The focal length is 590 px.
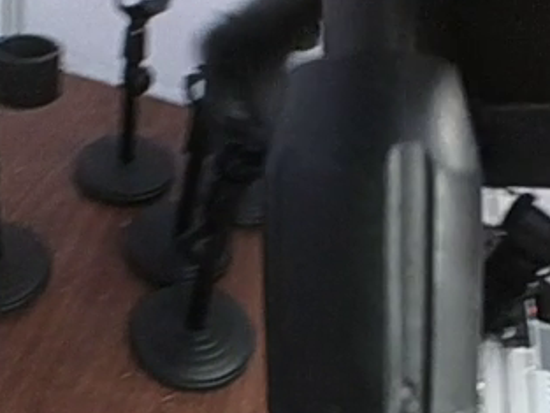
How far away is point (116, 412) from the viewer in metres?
0.454

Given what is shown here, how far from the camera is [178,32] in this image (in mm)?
820

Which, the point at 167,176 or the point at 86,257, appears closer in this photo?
the point at 86,257

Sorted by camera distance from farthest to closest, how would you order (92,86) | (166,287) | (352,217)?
(92,86) > (166,287) > (352,217)

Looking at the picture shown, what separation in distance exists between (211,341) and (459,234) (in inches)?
18.44

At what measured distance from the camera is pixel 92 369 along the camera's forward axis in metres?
0.478

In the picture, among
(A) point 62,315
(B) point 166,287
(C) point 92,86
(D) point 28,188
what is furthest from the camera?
(C) point 92,86

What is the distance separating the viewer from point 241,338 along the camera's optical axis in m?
0.520

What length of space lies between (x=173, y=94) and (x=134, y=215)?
25.3 cm

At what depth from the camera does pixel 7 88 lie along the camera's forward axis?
15.18 inches

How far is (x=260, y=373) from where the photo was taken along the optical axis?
0.514 m

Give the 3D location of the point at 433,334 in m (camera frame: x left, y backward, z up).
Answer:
(-0.016, -0.058, -0.013)

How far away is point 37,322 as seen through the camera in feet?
1.643

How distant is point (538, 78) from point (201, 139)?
40.9 centimetres

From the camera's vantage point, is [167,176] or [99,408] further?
[167,176]

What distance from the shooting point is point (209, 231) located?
1.435 ft

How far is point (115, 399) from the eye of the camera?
0.461m

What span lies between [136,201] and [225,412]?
26.2 cm

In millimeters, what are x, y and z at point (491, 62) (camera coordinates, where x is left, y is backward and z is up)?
(-48, -126, 34)

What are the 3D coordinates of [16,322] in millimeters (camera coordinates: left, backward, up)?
(235, -495, -96)

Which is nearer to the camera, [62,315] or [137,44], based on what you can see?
[62,315]

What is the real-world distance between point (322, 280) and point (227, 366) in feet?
1.500
